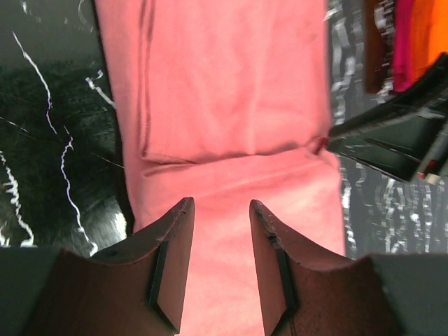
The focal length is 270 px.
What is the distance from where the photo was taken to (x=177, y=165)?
18.8 cm

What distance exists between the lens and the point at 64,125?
0.525 ft

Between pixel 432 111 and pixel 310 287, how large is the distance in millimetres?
232

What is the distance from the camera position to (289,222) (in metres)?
0.258

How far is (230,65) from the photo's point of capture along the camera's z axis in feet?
0.683

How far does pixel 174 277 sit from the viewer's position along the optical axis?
0.094m

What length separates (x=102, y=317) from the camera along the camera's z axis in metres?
0.048

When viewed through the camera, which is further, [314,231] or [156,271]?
[314,231]

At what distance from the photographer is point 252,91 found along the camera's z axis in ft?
0.729

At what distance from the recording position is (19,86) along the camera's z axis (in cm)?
14.6

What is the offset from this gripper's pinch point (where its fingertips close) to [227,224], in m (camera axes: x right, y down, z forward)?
(0.004, 0.023, 0.064)

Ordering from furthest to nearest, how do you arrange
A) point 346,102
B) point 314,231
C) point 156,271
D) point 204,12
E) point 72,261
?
point 346,102 > point 314,231 > point 204,12 > point 156,271 > point 72,261

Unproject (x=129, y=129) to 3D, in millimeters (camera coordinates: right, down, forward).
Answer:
(-61, -26, 174)

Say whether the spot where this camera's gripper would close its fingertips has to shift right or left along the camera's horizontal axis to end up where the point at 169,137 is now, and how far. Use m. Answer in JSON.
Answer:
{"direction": "left", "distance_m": 0.036}

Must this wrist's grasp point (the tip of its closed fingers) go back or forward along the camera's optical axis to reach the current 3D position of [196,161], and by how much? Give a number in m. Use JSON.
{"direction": "forward", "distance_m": 0.050}

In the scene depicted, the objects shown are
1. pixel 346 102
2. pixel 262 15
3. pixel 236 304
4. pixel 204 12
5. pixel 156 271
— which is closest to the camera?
pixel 156 271

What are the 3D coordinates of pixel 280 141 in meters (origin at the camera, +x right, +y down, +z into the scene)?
(0.052, -0.028, 0.256)

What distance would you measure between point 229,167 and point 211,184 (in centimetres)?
2.1

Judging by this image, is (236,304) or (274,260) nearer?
(274,260)

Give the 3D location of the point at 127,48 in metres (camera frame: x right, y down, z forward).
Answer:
(-0.060, -0.076, 0.168)

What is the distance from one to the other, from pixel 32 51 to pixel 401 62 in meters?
0.412

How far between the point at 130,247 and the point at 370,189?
0.382 m

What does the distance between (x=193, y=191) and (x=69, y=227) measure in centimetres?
8.2

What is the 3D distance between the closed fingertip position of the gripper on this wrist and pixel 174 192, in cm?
4.9

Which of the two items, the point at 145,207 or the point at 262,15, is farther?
the point at 262,15

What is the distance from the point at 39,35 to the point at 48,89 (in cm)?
2.8

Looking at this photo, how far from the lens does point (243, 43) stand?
214mm
